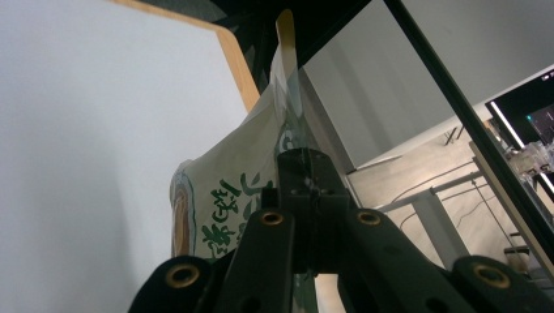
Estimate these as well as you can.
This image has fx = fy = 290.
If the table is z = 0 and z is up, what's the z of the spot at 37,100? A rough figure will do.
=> 0 inches
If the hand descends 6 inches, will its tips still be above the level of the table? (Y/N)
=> Y
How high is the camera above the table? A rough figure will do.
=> 11 inches
